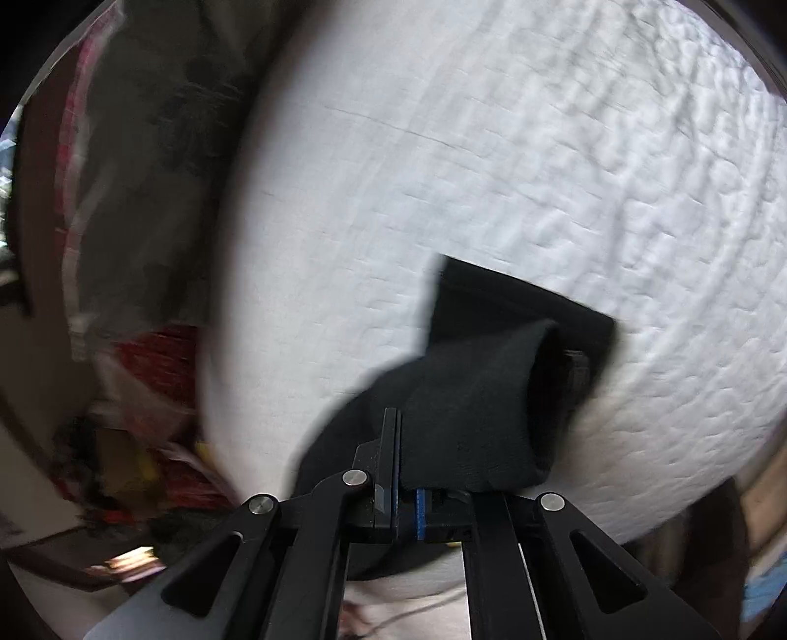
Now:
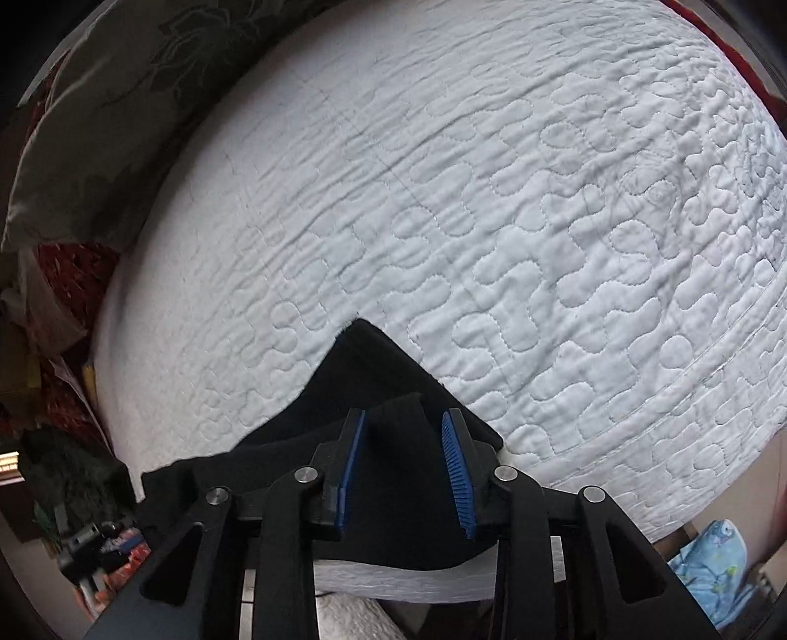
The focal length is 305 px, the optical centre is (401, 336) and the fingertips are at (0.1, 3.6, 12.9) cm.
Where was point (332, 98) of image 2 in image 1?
[335, 105]
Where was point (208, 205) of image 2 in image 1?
[269, 238]
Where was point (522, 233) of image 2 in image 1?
[542, 127]
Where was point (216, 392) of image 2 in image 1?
[330, 396]
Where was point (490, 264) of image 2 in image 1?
[531, 163]
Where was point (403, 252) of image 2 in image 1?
[453, 188]
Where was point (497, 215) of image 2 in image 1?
[515, 124]
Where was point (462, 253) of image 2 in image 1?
[503, 166]
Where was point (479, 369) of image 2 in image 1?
[566, 259]
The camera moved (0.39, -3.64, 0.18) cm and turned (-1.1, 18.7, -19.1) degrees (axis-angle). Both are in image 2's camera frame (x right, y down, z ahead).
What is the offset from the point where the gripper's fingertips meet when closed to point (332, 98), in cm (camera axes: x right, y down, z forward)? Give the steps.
Match in image 1: (335, 105)
Lens distortion: too large to triangulate
Depth by eye ~ 16.5 cm
Right of the camera ~ -5.0 cm
Down from the camera ~ -17.1 cm
Offset = (right, down, depth) - fingertips = (-5.0, -17.1, 16.5) - (0.1, 3.6, 12.9) = (-5.1, -20.7, 3.6) cm
Between the fingers? no
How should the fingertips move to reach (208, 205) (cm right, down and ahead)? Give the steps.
Match in image 1: (269, 238)
Lens distortion: too large to triangulate
Depth by eye ~ 22.2 cm
Right of the camera ~ -18.0 cm
Down from the camera ~ -12.3 cm
Offset = (right, down, depth) - fingertips = (-18.0, -12.3, 22.2) - (0.1, 3.6, 12.9) = (-18.1, -15.9, 9.3) cm
Between the fingers? no
